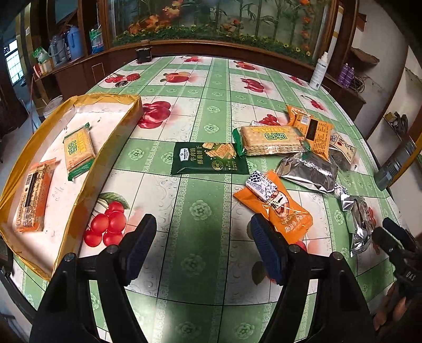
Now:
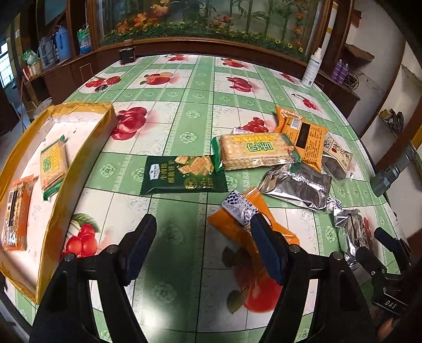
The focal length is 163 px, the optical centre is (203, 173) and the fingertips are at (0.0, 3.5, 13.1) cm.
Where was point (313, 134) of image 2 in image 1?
[321, 129]
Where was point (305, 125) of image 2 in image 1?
[313, 121]
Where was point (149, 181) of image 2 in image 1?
[180, 163]
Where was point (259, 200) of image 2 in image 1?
[276, 181]
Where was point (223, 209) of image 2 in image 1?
[247, 187]
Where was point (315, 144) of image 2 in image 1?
[322, 137]
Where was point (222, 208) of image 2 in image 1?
[246, 186]
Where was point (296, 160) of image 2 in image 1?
[307, 149]
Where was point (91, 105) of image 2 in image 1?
[117, 96]
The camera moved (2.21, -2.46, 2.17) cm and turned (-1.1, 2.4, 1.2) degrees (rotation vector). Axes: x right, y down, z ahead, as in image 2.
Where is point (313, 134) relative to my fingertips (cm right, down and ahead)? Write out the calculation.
In image 1: (321, 129)
Lens distortion: too large to triangulate
Depth ≈ 20.2 cm
Right of the camera ≈ 16.9 cm
Down from the camera ≈ -5.9 cm
Offset = (right, down, depth) - fingertips = (16.9, -5.9, 20.2) - (0.0, 3.5, 13.1) = (16.9, -9.4, 7.1) cm
Between the fingers? no
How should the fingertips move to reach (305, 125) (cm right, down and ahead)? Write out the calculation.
In image 1: (313, 121)
Lens distortion: too large to triangulate
Depth ≈ 21.6 cm
Right of the camera ≈ 16.3 cm
Down from the camera ≈ -7.7 cm
Offset = (right, down, depth) - fingertips = (16.3, -7.7, 21.6) - (0.0, 3.5, 13.1) = (16.3, -11.2, 8.5) cm
Between the fingers? no
